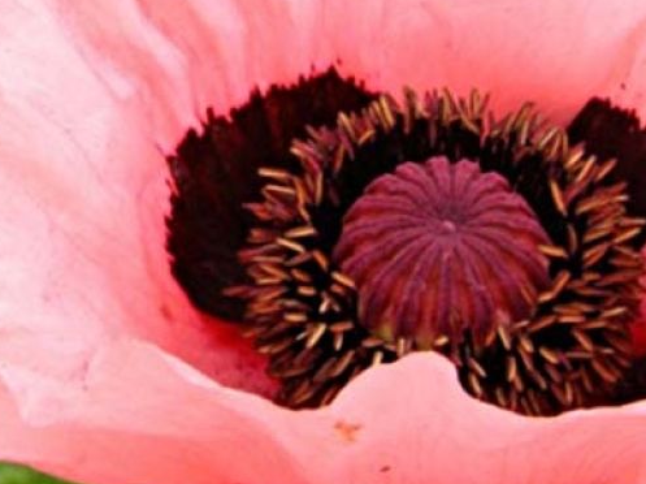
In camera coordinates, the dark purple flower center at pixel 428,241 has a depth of 33.1 cm.
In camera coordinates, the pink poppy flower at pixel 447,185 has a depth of 33.6 cm.
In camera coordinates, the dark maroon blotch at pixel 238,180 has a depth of 35.4 cm.
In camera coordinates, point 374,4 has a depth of 34.9 cm.
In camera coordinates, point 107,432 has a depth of 29.5 cm.
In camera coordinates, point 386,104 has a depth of 35.7 cm.
